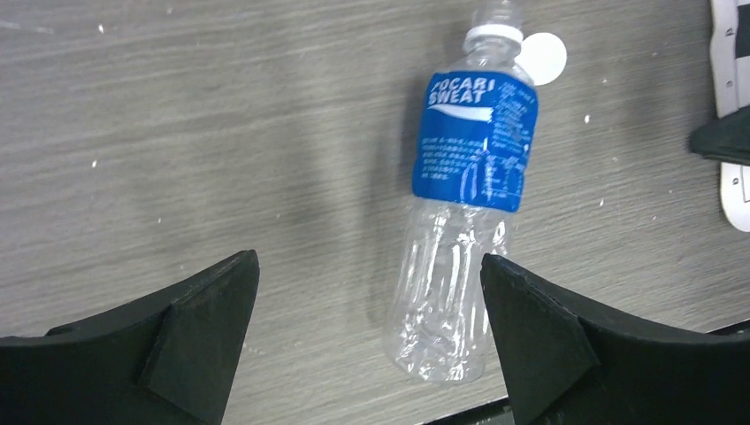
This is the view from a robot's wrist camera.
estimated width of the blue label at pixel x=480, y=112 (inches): 2.3
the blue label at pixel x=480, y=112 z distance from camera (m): 0.188
